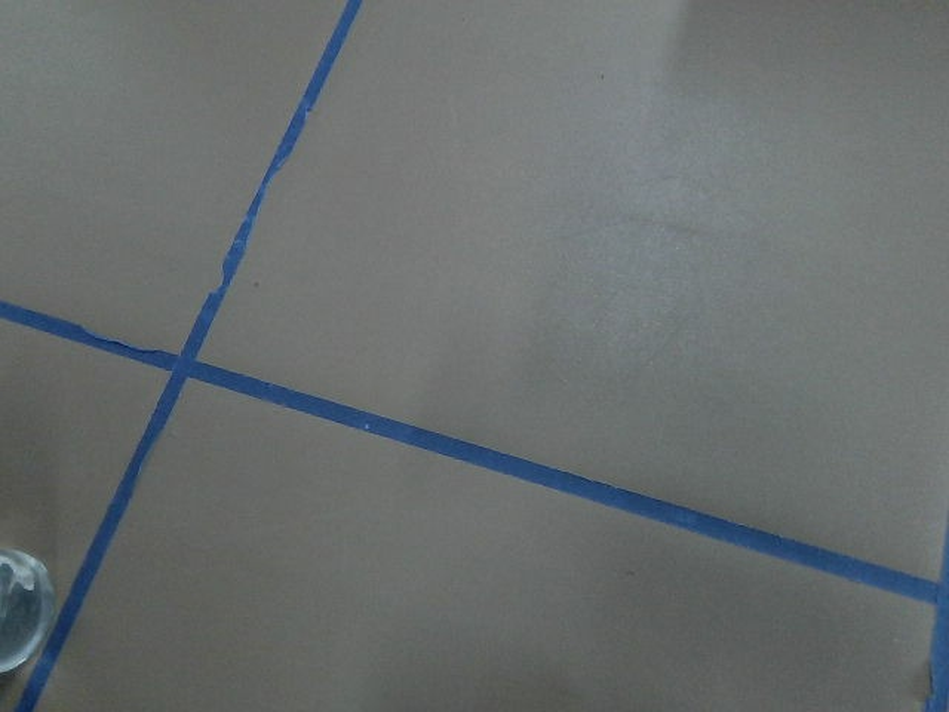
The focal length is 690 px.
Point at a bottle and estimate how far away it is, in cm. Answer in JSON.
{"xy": [27, 601], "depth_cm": 34.3}
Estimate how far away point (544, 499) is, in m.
0.344
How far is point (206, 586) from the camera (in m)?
0.346
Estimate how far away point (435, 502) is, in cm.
34.9
